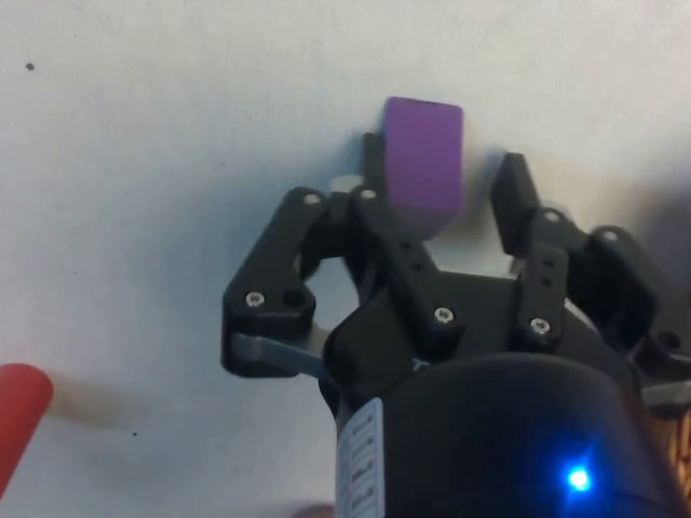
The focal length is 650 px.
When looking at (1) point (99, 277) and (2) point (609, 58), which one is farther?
(1) point (99, 277)

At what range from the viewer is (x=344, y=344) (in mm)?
139

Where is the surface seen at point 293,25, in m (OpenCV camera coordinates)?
(-0.019, -0.085, 0.228)

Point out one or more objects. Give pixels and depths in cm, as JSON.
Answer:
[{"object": "red cylinder", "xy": [16, 414], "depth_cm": 28.4}, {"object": "purple triangular block", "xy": [423, 151], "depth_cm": 23.3}]

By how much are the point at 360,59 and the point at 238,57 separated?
4.3 centimetres

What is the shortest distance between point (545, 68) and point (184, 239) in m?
0.155

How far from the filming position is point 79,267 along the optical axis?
27.8cm

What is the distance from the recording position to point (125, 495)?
14.13 inches

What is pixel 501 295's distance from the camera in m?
0.152

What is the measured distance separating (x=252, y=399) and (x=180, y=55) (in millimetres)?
167

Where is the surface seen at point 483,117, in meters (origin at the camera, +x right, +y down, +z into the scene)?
(0.051, -0.058, 0.248)

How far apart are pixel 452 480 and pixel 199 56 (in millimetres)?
183

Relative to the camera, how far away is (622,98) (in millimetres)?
246

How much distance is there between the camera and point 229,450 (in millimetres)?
342

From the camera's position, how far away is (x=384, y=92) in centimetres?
24.1

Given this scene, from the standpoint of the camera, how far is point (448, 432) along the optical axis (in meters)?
0.109

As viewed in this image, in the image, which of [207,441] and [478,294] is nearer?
[478,294]

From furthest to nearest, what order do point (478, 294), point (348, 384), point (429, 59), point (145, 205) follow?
point (145, 205), point (429, 59), point (478, 294), point (348, 384)
